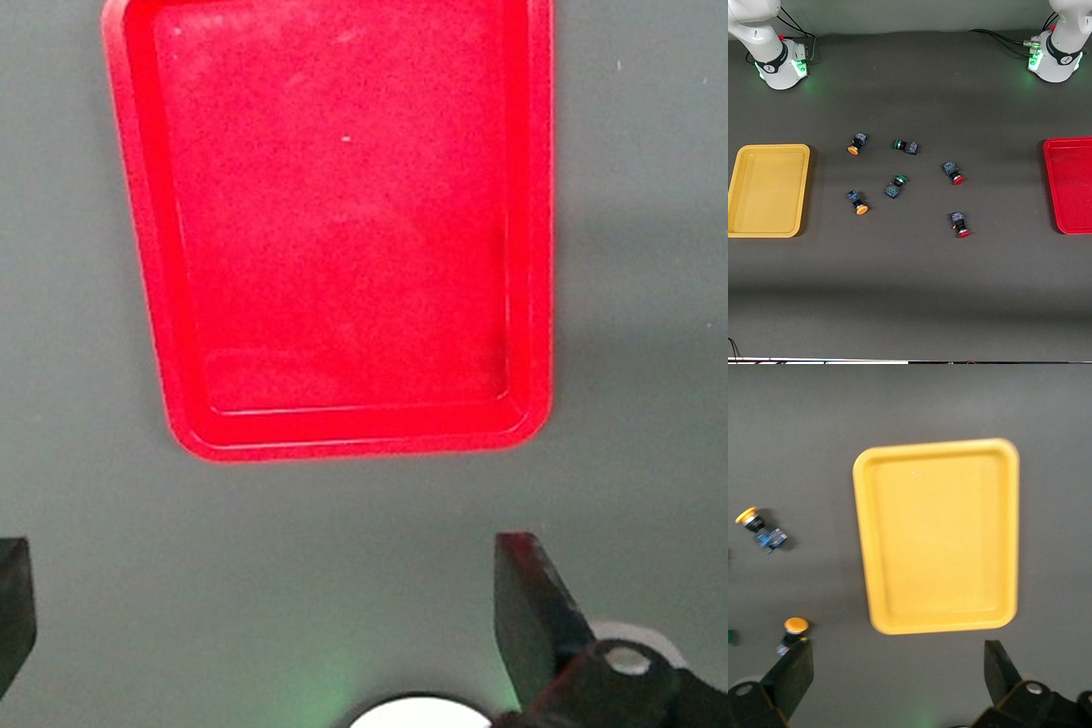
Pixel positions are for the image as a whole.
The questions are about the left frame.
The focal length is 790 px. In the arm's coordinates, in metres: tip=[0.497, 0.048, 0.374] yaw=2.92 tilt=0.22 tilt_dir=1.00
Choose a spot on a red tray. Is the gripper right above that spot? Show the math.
Red tray: at (341, 196)
Going straight down, the gripper lands at: (343, 215)
Offset right in the image ≈ -0.002 m
Offset up in the image ≈ 0.013 m
Image right, in the arm's axes = (cos(yaw), sin(yaw)) = (cos(2.92), sin(2.92)) = (-0.976, 0.220)
Image up, in the arm's axes = (-sin(yaw), cos(yaw)) = (-0.220, -0.976)
Move = offset right × image right + offset up × image up = -0.002 × (-0.976, 0.220) + 0.013 × (-0.220, -0.976) = (-0.001, -0.013) m
Target = tip + move = (0.497, 0.048) + (-0.001, -0.013) = (0.496, 0.035) m
Length of the move = √((-0.001)² + (-0.013)²) = 0.013 m
Lined up (within 0.02 m)? 0.013 < 0.02, so yes
